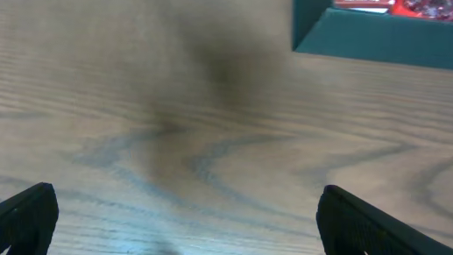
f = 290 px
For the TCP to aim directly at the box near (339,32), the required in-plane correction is 139 mm to the right and 14 mm up.
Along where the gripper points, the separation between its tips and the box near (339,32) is 186 mm.
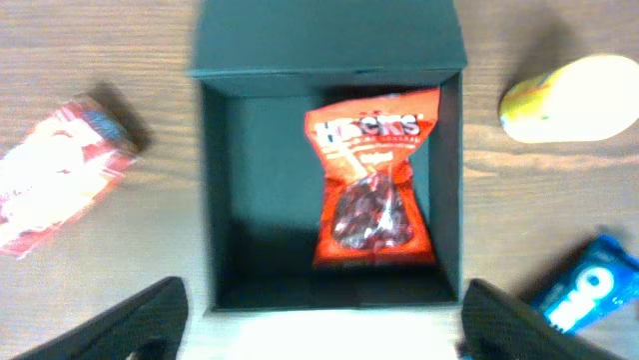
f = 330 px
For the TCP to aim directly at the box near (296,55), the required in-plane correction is 19 mm to the left and 50 mm up.
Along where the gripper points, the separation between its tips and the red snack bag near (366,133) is 186 mm.
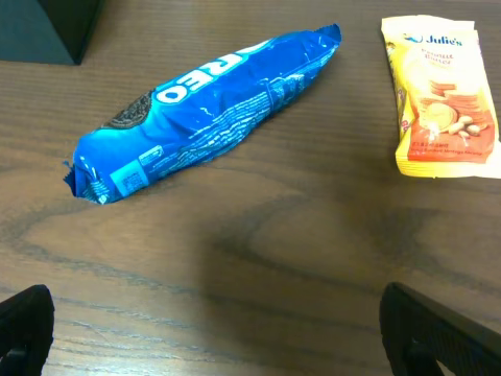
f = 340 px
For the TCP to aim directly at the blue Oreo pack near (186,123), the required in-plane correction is 15 mm to the left and 24 mm up.
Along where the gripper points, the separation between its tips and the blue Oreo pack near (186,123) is 118 mm.
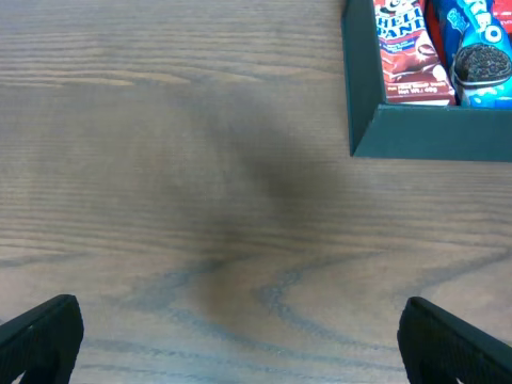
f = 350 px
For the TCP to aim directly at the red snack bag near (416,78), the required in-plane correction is 150 mm to the right and 31 mm up.
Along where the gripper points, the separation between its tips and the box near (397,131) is 203 mm.
